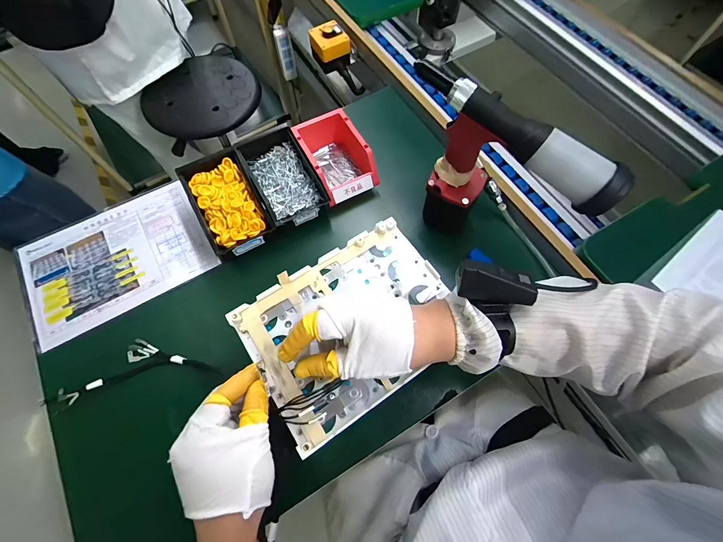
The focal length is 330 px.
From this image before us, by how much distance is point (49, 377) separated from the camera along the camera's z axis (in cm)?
49.5

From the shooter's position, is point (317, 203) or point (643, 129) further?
point (643, 129)

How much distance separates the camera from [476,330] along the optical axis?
11.65 inches

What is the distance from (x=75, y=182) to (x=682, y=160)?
234.0 cm

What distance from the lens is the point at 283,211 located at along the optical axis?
0.577 metres

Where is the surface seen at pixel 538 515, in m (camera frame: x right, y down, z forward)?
(0.176, 0.243, 0.326)

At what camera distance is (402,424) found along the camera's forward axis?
0.487m

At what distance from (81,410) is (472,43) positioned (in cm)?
128.3

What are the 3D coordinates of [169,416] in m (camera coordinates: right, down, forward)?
(-0.284, 0.215, 0.485)

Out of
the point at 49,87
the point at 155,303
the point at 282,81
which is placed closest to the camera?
the point at 155,303

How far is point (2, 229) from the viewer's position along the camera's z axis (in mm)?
981

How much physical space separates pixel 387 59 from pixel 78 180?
1.758 meters

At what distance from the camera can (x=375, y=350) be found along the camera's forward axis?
297 mm

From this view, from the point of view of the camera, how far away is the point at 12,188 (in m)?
0.901

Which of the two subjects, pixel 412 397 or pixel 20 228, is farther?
pixel 20 228

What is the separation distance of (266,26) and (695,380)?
1428mm

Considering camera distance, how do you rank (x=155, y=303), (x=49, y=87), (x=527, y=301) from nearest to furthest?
(x=527, y=301)
(x=155, y=303)
(x=49, y=87)

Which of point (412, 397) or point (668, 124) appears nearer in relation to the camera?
point (412, 397)

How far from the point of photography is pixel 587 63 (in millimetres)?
748

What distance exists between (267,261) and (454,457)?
42.2cm

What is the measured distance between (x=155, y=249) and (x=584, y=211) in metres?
0.663

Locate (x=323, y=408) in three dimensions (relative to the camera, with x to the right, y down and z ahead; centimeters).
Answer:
(-4.0, 14.6, 34.7)

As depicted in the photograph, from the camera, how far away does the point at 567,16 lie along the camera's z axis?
78.7 centimetres
